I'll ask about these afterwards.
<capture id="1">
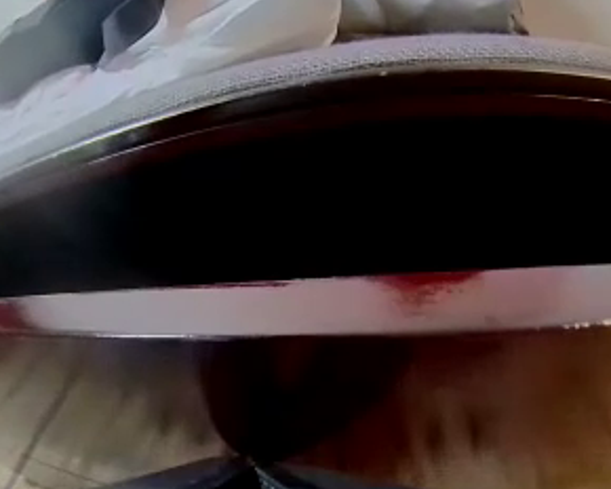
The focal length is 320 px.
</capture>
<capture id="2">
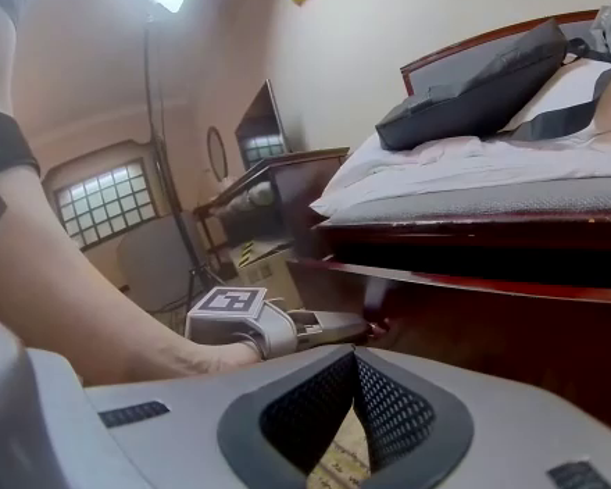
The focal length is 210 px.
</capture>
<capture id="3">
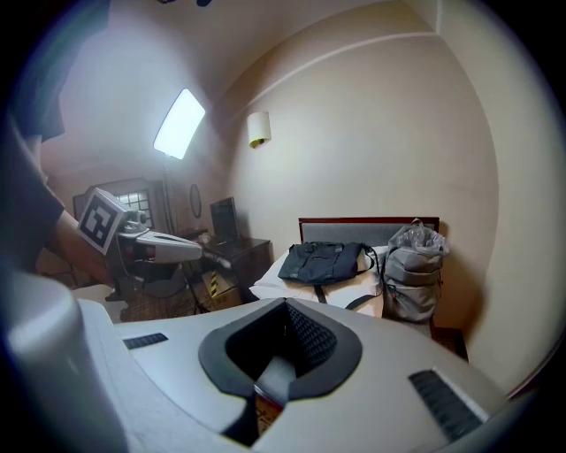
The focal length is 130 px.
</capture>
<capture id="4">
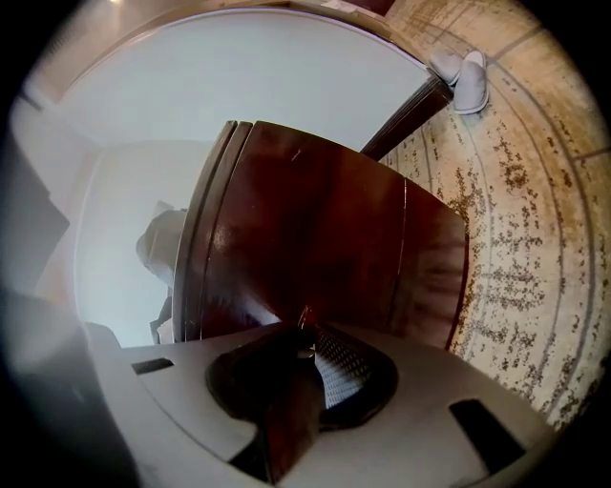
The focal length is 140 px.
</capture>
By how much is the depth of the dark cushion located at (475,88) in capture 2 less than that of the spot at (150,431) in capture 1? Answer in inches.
7.1 inches
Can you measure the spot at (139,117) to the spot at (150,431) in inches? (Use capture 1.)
18.2 inches
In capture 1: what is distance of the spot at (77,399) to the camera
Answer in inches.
18.1 inches
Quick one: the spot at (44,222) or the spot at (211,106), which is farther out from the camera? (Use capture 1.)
the spot at (44,222)
